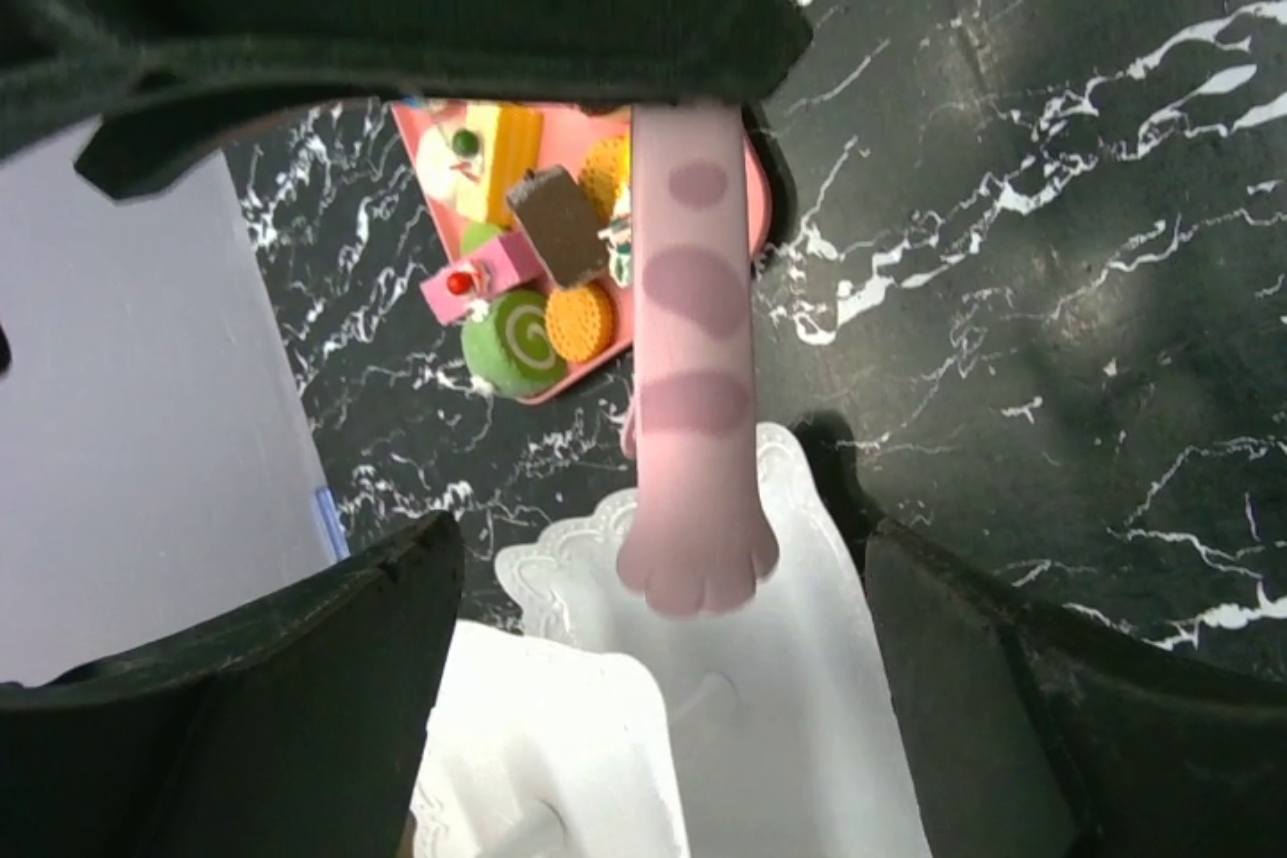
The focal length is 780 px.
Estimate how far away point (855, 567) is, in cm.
34.0
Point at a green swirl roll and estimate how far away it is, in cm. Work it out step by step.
Pixel: (512, 358)
Edge pixels: (496, 299), (526, 398)
Span in pixels = sqrt((526 - 496)^2 + (398 - 299)^2) = 103 px
Real span ≈ 5.9 cm
Depth = focal length * real span / span in pixels = 780 * 5.9 / 103 = 44.7 cm
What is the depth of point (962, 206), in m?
0.309
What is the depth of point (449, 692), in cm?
35.5
